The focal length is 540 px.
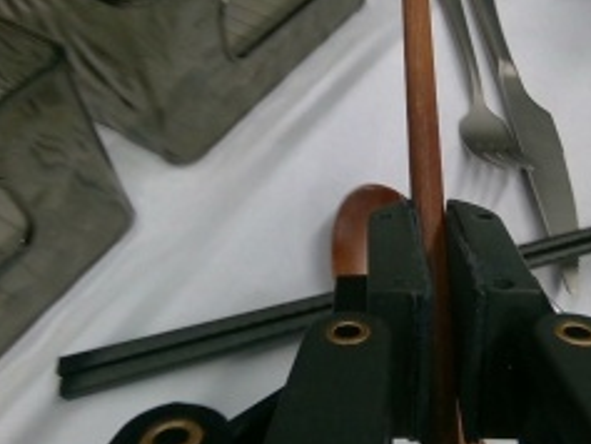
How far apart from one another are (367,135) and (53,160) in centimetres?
12.6

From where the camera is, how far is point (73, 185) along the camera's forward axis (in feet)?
0.598

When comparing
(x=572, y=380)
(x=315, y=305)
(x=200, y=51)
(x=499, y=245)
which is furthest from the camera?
(x=200, y=51)

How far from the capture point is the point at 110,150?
0.242m

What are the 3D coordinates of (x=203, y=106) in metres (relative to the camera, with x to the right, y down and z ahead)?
(-0.035, -0.046, 0.220)

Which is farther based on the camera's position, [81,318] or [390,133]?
[390,133]

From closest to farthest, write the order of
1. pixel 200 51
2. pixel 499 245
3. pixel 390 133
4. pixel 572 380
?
pixel 572 380 < pixel 499 245 < pixel 200 51 < pixel 390 133

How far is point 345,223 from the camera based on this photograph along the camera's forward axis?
7.74 inches

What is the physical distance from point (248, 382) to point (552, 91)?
0.199 metres

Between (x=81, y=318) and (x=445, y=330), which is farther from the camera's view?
(x=81, y=318)

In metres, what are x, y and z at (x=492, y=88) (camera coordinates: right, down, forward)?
(0.096, -0.065, 0.252)

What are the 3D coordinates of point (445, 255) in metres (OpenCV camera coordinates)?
(0.028, 0.006, 0.098)

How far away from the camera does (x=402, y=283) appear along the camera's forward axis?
78 mm

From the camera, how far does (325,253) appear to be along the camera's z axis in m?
0.208

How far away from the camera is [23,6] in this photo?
209 mm

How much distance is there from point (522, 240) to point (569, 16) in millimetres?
165

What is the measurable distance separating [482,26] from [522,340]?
24.8cm

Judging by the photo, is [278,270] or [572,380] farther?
[278,270]

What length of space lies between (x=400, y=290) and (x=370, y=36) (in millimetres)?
232

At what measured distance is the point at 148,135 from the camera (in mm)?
229

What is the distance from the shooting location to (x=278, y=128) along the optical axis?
0.245 meters

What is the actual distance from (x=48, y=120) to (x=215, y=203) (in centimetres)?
7.5

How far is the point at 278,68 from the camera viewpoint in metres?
0.253
